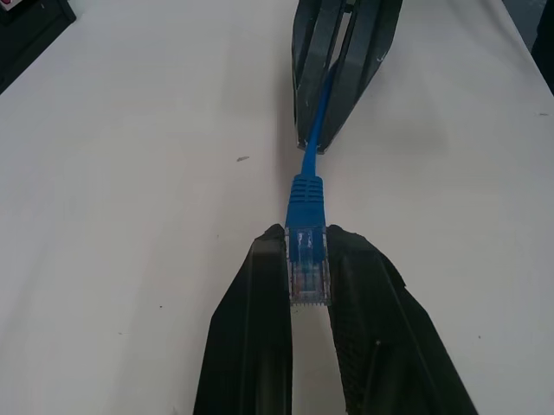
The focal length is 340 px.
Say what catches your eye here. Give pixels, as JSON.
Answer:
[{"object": "clear plastic plug", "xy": [306, 264]}]

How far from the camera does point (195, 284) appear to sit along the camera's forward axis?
151 mm

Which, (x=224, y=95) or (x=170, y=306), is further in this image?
(x=224, y=95)

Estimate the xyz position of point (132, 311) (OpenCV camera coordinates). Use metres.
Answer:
(-0.063, 0.044, 0.146)

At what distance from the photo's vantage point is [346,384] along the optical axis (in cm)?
7.3

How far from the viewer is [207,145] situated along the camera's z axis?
7.77 inches

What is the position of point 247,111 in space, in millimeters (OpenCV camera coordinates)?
(-18, -60, 210)

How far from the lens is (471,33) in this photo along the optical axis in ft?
0.771

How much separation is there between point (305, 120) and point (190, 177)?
0.093 metres

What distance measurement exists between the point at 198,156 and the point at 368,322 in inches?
6.03

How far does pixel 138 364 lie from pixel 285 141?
0.131 m

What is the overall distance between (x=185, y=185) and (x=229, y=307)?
12.6 cm

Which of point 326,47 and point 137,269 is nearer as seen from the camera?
point 326,47

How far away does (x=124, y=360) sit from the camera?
13.5cm

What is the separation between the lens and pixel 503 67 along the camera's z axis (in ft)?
0.706

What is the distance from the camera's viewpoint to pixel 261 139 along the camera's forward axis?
0.645 feet

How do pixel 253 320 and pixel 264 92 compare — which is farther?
pixel 264 92

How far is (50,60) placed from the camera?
0.262 metres
